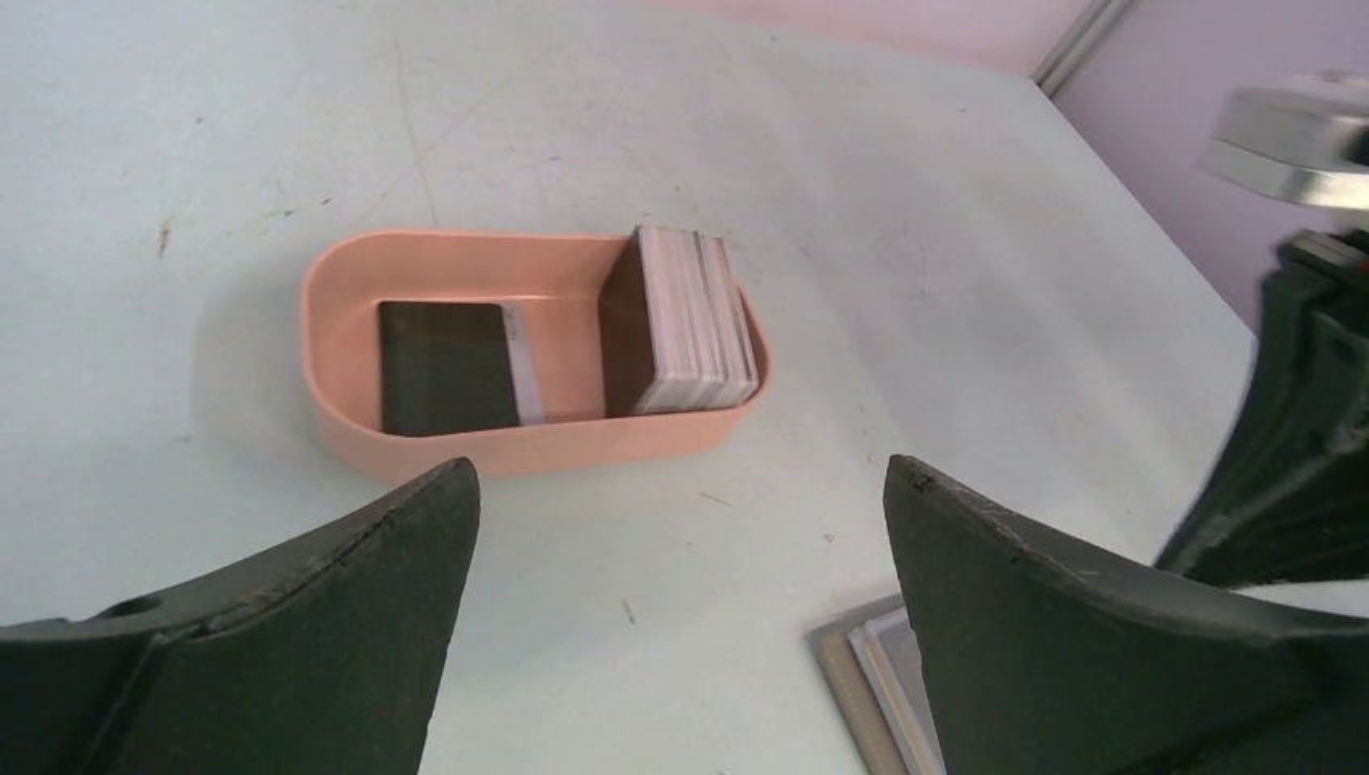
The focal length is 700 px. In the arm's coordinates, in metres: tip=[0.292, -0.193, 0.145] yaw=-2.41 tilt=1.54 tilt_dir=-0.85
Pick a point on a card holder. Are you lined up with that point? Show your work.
Card holder: pixel (535, 446)
Where the gripper would land if it went straight down: (550, 656)
Gap right in the image ≈ -0.021 m
Gap up in the image ≈ 0.067 m
Image right, in the arm's axes = (cos(yaw), sin(yaw)) = (cos(-2.41), sin(-2.41)) = (-0.744, -0.668)
Image up, in the arm's axes = (-sin(yaw), cos(yaw)) = (0.668, -0.744)
Move = gap right × image right + gap up × image up = -0.021 × (-0.744, -0.668) + 0.067 × (0.668, -0.744) = (0.060, -0.036) m
Goal = tip + move = (0.292, -0.193) + (0.060, -0.036) = (0.352, -0.229) m
Length of the move = √(0.060² + (-0.036)²) = 0.070 m
Lined up (within 0.02 m)? 0.070 ≥ 0.02, so no
